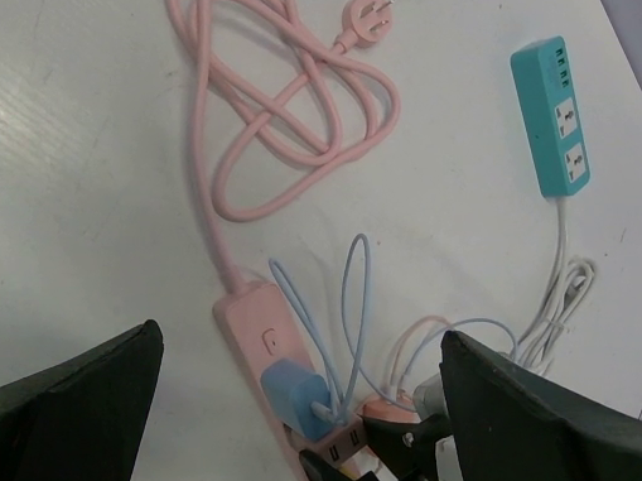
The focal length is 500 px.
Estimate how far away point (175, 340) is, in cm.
33.1
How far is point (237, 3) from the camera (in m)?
0.301
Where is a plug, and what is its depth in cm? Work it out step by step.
Location: (367, 14)
Endpoints: (341, 17), (389, 30)
Span in pixels = √((389 − 341)² + (30 − 17)²) = 50 px
Actual span ≈ 3.9 cm
Depth = focal length × actual span / span in pixels = 500 × 3.9 / 50 = 39.0 cm
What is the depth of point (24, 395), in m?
0.090
